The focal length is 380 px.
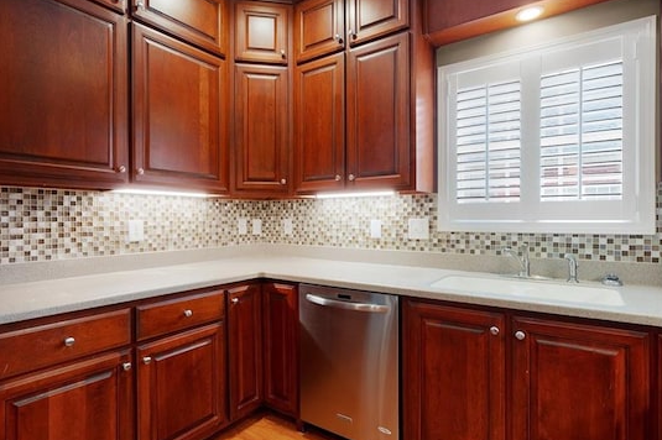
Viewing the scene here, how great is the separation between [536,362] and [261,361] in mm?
1427

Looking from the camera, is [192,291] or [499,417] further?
[192,291]

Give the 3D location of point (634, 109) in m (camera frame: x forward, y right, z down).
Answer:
(1.68, 1.35, -0.50)

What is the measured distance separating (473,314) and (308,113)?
59.6 inches

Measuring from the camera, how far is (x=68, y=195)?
1.93m

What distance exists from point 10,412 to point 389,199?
1985 millimetres

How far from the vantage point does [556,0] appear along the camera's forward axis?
1.67 m

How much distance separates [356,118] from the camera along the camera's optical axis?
2172mm

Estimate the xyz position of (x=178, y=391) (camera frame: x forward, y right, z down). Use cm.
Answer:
(179, -71, 79)

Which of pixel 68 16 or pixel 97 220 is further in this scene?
pixel 97 220

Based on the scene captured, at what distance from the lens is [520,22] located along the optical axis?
1.89 m

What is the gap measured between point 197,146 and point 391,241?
4.25 feet

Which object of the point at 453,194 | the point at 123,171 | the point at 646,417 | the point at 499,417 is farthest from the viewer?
the point at 453,194

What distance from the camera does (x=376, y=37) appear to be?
2.07 m

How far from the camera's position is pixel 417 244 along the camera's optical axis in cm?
231

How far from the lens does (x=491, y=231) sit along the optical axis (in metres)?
2.06

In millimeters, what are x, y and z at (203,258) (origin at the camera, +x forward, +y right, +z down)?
(2602, -867, 262)

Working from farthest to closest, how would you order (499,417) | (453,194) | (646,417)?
(453,194)
(499,417)
(646,417)

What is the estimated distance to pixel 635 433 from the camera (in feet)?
4.26

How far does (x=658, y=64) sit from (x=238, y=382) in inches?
98.9

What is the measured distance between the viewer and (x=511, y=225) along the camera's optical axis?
78.8 inches

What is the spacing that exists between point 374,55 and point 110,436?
7.16 ft

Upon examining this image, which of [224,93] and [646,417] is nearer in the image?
[646,417]
